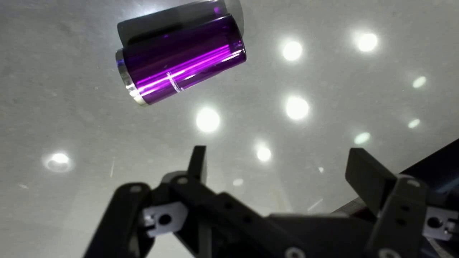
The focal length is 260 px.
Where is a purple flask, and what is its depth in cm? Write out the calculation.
Location: (179, 61)
Edge pixels: (124, 81), (239, 32)
Size in the image = √((239 - 124)² + (81 - 32)²) = 125 px
Actual size ≈ 15.6 cm
Depth = focal length × actual size / size in the image = 260 × 15.6 / 125 = 32.4 cm
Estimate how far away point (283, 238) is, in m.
0.074
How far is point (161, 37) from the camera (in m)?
0.337
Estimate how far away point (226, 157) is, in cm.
58.9
